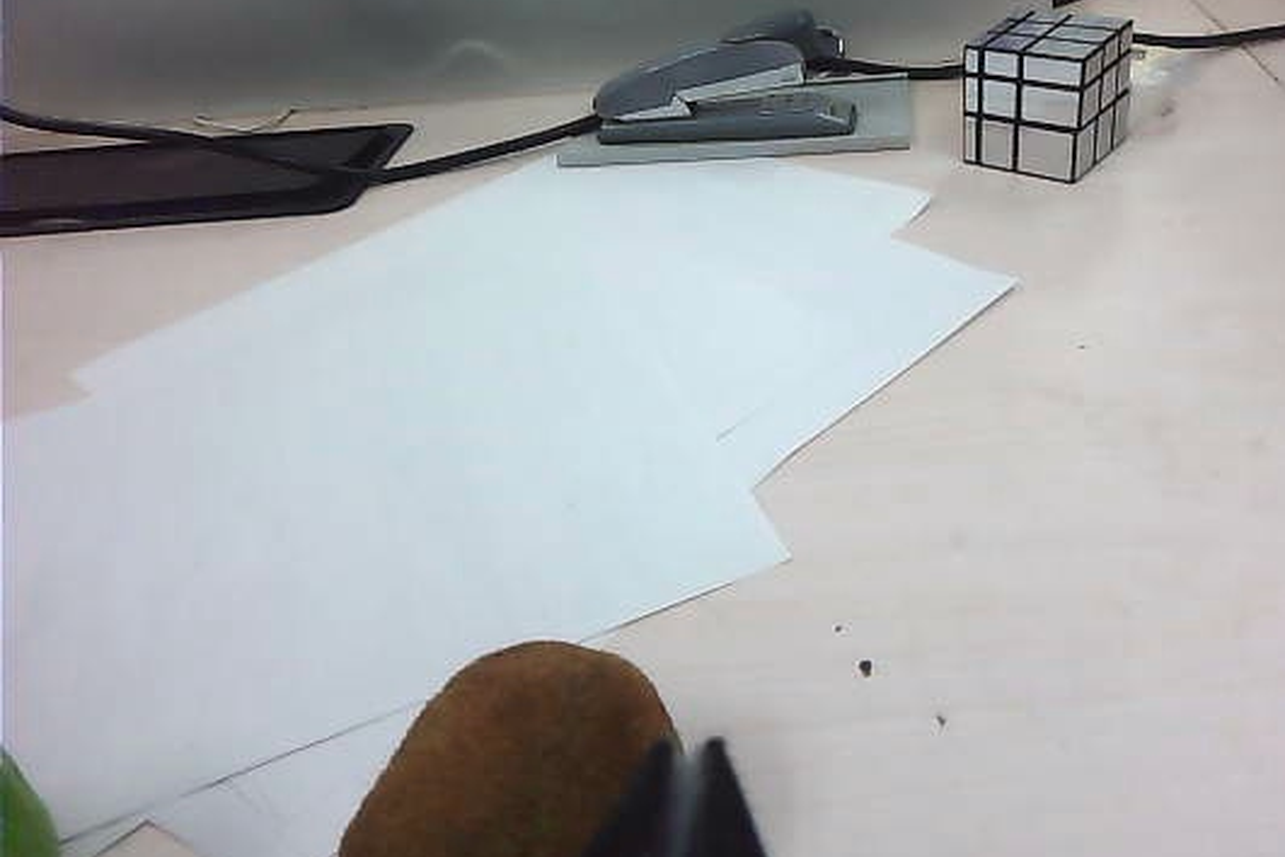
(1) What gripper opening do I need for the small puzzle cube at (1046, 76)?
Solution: about 7.6cm
